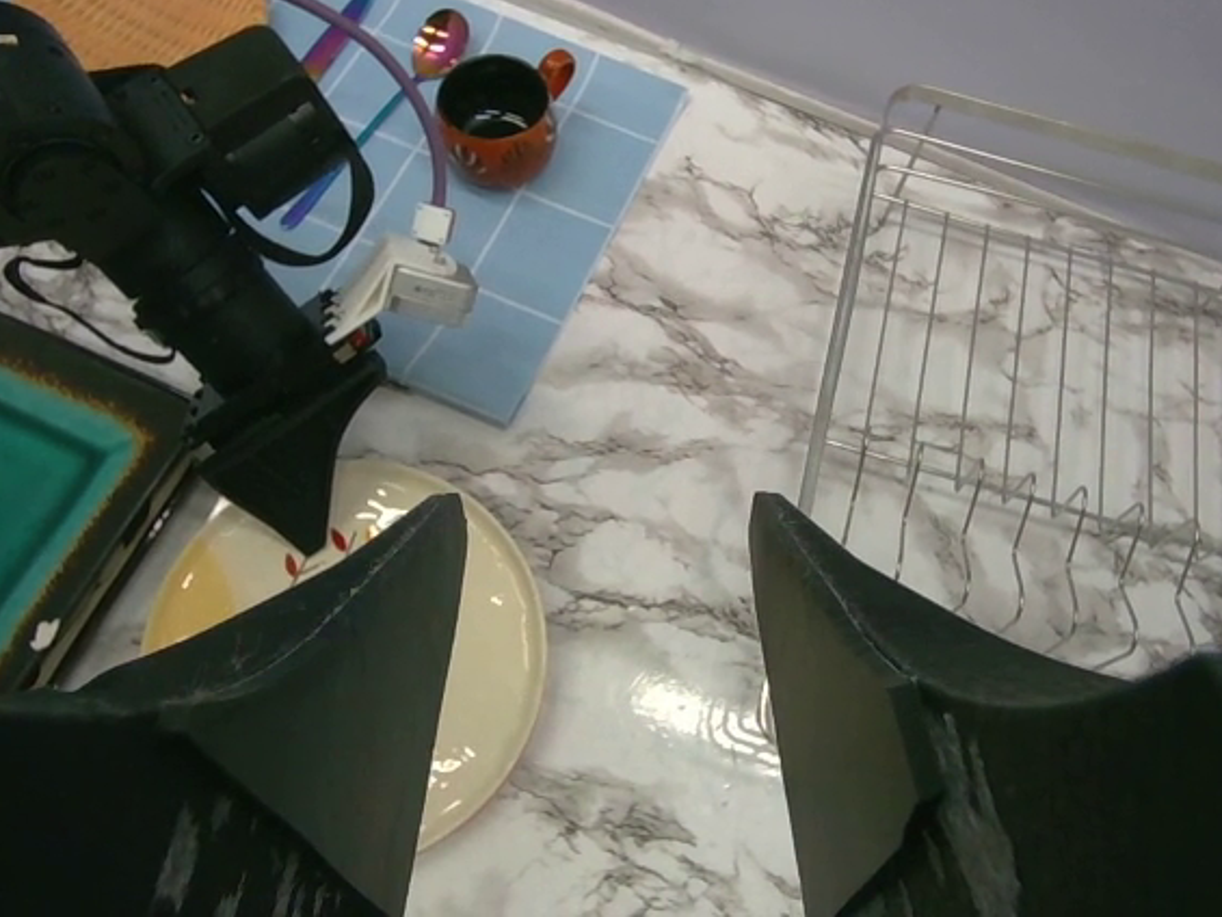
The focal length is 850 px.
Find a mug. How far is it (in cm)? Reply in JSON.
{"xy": [496, 96], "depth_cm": 58.3}
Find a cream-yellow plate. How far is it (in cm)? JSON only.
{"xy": [236, 561], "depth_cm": 47.3}
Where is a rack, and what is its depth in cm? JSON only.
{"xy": [1054, 424], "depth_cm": 56.0}
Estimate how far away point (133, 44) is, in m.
0.607
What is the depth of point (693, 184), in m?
0.612
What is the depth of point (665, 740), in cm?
46.7
